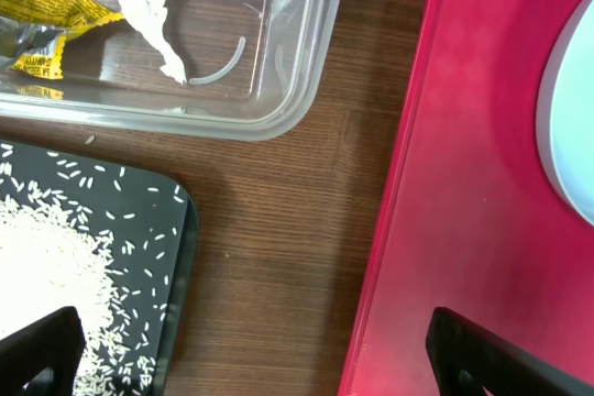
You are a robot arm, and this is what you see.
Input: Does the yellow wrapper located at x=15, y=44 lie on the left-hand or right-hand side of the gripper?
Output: left
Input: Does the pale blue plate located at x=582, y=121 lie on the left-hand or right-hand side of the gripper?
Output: right
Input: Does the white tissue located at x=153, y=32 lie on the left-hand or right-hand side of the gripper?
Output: left
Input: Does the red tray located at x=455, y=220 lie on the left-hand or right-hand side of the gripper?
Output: right
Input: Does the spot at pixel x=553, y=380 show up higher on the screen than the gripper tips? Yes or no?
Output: no
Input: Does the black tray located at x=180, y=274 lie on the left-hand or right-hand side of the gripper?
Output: left
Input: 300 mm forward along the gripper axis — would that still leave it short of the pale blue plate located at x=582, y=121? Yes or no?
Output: no
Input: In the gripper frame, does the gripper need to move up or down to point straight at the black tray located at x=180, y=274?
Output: down
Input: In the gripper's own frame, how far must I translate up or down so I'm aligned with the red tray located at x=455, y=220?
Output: 43 mm down
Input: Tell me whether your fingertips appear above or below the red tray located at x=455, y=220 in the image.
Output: below
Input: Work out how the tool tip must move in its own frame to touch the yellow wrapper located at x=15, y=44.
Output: 116 mm to the left, 64 mm up, 114 mm forward
